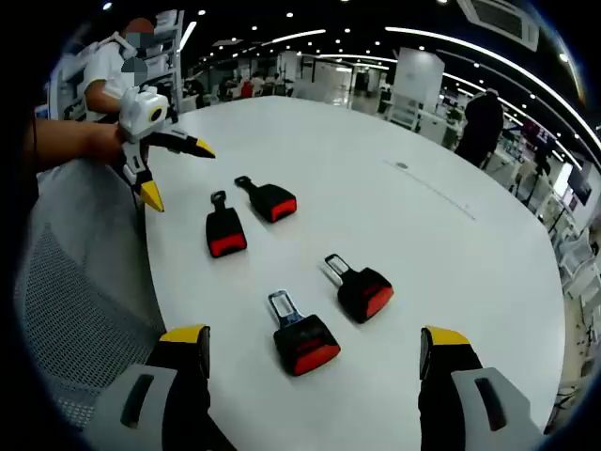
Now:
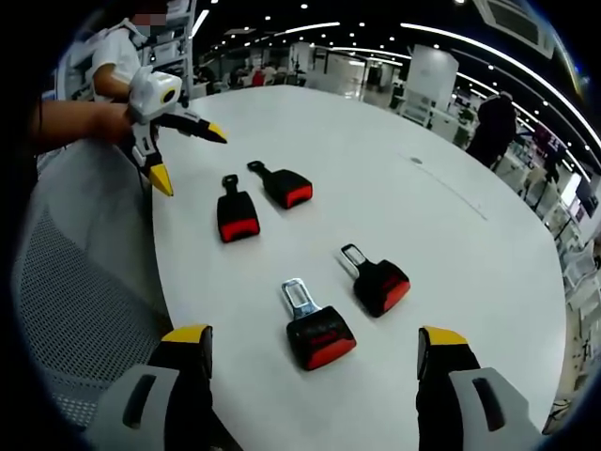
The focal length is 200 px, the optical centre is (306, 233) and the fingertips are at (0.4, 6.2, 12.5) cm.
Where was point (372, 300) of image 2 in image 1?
[355, 307]
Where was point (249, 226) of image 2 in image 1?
[236, 242]
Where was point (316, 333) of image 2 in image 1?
[301, 340]
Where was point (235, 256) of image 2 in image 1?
[224, 270]
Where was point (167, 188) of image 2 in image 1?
[158, 204]
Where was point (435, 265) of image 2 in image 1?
[420, 270]
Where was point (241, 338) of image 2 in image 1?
[233, 346]
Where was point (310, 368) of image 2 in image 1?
[297, 374]
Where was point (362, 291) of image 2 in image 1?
[345, 299]
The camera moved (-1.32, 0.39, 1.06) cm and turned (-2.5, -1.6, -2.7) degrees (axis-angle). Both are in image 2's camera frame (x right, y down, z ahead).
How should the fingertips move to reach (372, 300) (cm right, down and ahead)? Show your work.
Match in image 1: (355, 307)
Lens distortion: too large to triangulate
Estimated depth ≈ 18.3 cm
Right of the camera ≈ 6.5 cm
Down from the camera ≈ 6.6 cm
Offset = (right, down, depth) - fingertips = (6.5, 6.6, 18.3) - (0.4, 6.2, 12.5) = (6.1, 0.4, 5.8) cm
Between the fingers? no
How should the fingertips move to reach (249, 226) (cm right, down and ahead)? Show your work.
Match in image 1: (236, 242)
Lens distortion: small
Corrected for the turn = (236, 242) rotated by (2.5, 1.6, 2.7) degrees = (242, 230)
Shift in x = 242 - 249 = -7 px, too small to triangulate
Estimated depth ≈ 23.5 cm
Right of the camera ≈ -6.9 cm
Down from the camera ≈ -0.8 cm
Offset = (right, down, depth) - fingertips = (-6.9, -0.8, 23.5) - (0.4, 6.2, 12.5) = (-7.3, -7.0, 11.0) cm
Between the fingers? no
